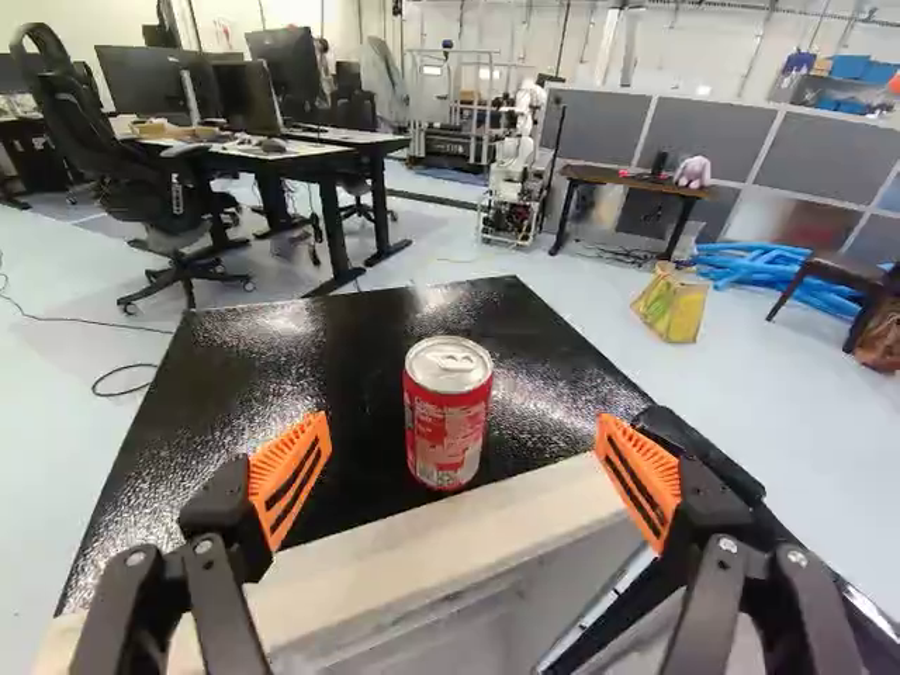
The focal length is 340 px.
Measured side to side, is the red drink can larger than 10 cm? Return a boolean.
False

depth from camera for the red drink can
[centimetres] Answer in a sentence.
It's about 19.7 cm away.

what depth is the yellow bag at
[centimetres] Answer in a sentence.
Its depth is about 187.8 cm.

